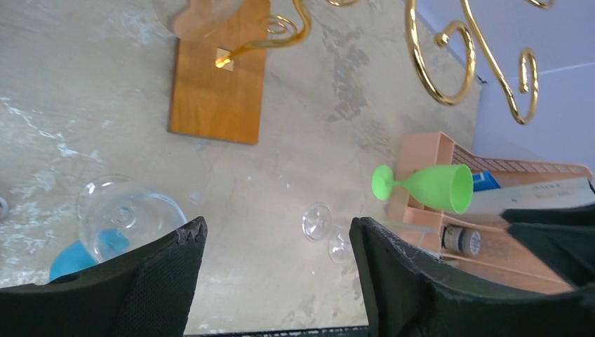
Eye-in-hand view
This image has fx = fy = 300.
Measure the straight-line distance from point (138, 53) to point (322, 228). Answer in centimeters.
roughly 38.4 cm
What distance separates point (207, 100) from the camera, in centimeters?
roughly 38.7 cm
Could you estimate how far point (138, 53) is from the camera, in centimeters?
roughly 35.4 cm
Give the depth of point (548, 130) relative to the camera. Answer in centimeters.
roughly 81.4 cm
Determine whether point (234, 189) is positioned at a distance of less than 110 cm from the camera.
yes
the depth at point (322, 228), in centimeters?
roughly 54.2 cm
